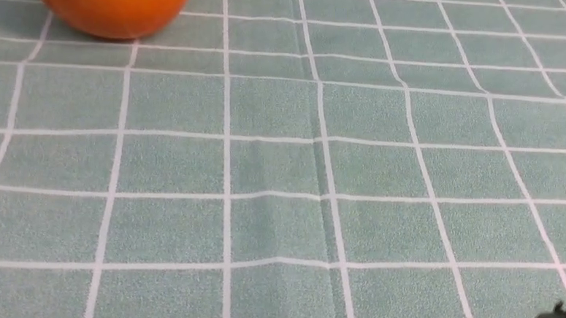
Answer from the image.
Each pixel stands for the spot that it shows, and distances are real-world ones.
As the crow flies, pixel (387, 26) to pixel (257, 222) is 19 centimeters.
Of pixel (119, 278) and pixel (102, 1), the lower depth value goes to pixel (119, 278).
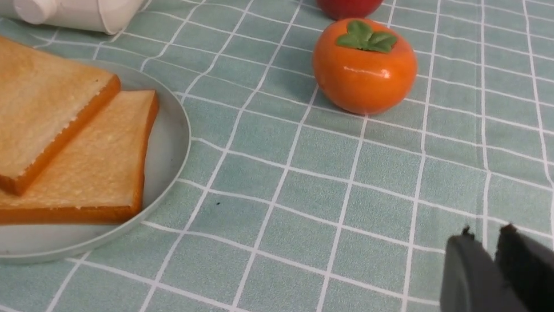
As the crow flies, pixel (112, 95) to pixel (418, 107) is 25 centimeters.
